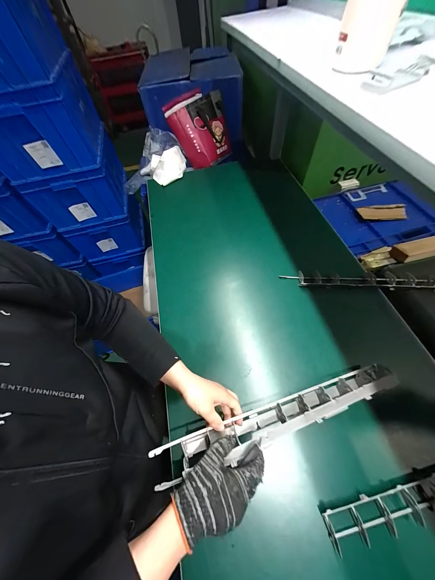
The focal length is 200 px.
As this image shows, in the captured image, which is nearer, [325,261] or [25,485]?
[25,485]

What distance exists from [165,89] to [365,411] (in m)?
1.507

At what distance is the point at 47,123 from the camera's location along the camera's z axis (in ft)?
2.580

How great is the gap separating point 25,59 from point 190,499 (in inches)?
49.34

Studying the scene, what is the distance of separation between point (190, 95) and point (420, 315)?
1109 mm

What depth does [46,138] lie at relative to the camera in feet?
2.682

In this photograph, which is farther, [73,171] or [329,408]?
[73,171]

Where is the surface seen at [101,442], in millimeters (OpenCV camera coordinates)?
(-122, 160, 208)

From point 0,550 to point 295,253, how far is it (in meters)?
0.709

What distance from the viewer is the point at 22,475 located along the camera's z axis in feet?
0.497

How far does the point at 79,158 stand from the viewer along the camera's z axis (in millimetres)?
905

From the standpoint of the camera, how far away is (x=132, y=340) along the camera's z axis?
1.175 ft

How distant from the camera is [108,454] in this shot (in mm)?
212

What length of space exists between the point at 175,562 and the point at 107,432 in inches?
7.32

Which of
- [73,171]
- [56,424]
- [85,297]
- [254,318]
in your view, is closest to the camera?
[56,424]

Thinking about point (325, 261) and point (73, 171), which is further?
point (73, 171)

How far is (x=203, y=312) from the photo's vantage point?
22.01 inches

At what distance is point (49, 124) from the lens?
78.9 centimetres

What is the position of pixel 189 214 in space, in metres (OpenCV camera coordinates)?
(-0.103, -0.278, 0.728)

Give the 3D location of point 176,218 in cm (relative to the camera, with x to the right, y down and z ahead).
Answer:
(-15.1, -26.4, 72.9)

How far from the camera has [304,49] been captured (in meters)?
0.586

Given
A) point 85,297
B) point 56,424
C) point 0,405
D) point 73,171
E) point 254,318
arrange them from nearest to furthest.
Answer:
point 0,405
point 56,424
point 85,297
point 254,318
point 73,171

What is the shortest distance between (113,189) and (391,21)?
1.200 metres
